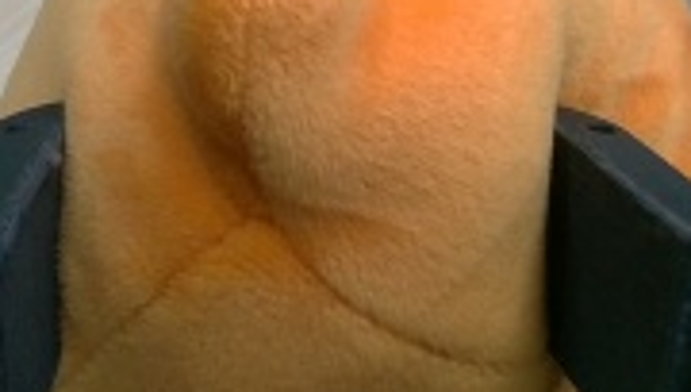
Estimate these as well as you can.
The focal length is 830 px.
**Distance of the spot at pixel (573, 244) from the lens (centimetres)? Leave out the unit.**
9.0

**what is distance of the spot at pixel (343, 90) to the camera
Measure in centimetres. Leave out the unit.**
7.7

**What is the distance between the camera and the spot at pixel (36, 294) (centimetres)? Leave out the unit.**
7.6

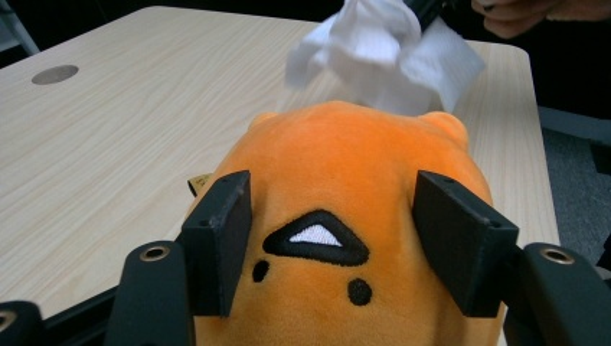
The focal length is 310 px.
**Distance of the spot at pixel (54, 160) from the lens (centimetres)? Leave out the unit.**
25.6

**what is distance of the spot at pixel (371, 36) to the camera
Measure in centimetres. Leave out the unit.**
18.7

**What is the distance between the camera and the spot at pixel (327, 229) (centimetres)? Leave out the unit.**
8.9

